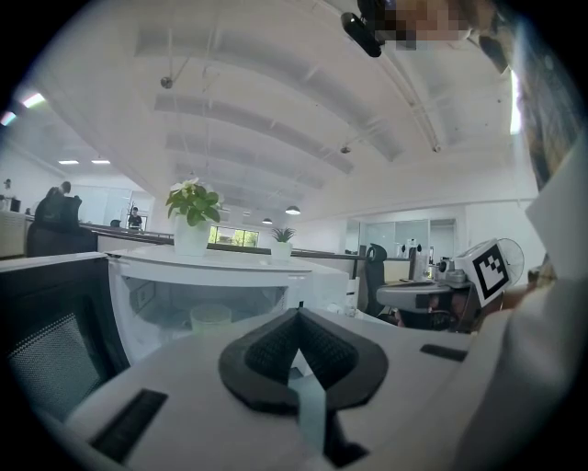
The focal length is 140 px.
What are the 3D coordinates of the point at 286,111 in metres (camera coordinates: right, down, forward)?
(-0.192, -2.511, 2.225)

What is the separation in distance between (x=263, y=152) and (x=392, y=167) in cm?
342.9

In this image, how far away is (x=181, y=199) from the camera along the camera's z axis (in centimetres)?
19.5

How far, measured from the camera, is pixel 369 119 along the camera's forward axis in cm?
199.3

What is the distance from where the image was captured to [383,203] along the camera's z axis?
10.069 feet

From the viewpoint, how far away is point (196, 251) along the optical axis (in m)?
0.219

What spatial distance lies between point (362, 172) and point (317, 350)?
14.723 ft

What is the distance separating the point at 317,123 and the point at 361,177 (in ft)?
6.559

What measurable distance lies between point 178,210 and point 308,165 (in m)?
4.274

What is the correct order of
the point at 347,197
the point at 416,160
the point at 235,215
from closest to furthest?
1. the point at 416,160
2. the point at 347,197
3. the point at 235,215

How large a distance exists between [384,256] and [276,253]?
120.3 cm

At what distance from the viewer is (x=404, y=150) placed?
2434 mm

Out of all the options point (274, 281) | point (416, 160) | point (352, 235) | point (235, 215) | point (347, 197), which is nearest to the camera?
point (274, 281)

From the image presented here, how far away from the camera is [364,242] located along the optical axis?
476.2 centimetres

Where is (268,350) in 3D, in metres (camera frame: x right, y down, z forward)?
(-0.015, 0.064, 0.064)

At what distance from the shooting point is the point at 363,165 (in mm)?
3498

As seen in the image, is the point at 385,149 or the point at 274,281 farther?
the point at 385,149

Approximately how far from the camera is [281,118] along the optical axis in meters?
2.404

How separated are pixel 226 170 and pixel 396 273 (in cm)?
505.0

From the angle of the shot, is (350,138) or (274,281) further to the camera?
(350,138)

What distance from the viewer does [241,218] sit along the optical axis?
556.8 centimetres

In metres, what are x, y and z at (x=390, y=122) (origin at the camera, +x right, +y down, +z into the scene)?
(1.811, -2.196, 1.908)

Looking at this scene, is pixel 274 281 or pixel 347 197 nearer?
pixel 274 281
